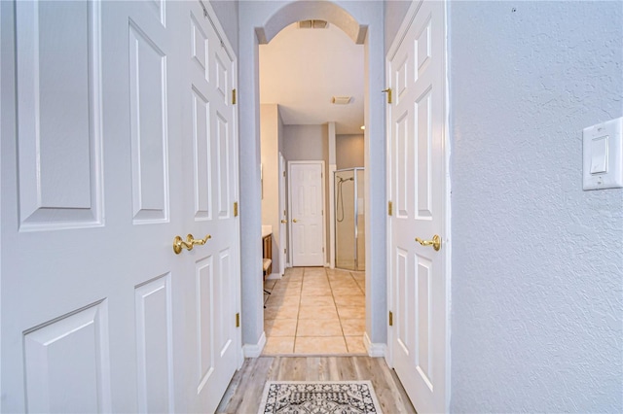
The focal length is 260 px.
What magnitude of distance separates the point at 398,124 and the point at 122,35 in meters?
1.36

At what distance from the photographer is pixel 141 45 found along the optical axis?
29.6 inches

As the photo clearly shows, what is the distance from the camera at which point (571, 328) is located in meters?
0.53

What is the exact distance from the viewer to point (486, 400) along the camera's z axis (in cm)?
80

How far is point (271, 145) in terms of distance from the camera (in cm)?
418

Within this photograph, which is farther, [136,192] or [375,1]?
[375,1]

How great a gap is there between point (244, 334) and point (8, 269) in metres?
1.64

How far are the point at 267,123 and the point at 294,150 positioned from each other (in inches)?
38.8

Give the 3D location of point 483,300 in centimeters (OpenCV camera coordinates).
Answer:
(54, 29, 82)

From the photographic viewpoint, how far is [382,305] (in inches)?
71.5

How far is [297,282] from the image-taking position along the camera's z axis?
12.9ft

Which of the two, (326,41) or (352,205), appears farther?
(352,205)

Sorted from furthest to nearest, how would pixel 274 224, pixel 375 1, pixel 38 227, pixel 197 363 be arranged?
pixel 274 224
pixel 375 1
pixel 197 363
pixel 38 227

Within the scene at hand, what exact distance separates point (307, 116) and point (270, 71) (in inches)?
58.8

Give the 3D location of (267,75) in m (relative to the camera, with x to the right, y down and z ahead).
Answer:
(-0.55, -1.62, 3.21)

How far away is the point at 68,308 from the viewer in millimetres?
518

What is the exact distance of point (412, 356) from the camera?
135 cm

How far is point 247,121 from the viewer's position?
1828 millimetres

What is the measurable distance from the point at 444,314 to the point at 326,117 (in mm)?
4074

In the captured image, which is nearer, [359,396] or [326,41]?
[359,396]

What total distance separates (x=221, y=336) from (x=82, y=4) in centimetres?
143

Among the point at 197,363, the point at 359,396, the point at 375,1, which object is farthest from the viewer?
the point at 375,1

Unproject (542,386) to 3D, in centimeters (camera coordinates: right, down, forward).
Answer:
(54, 42, 60)
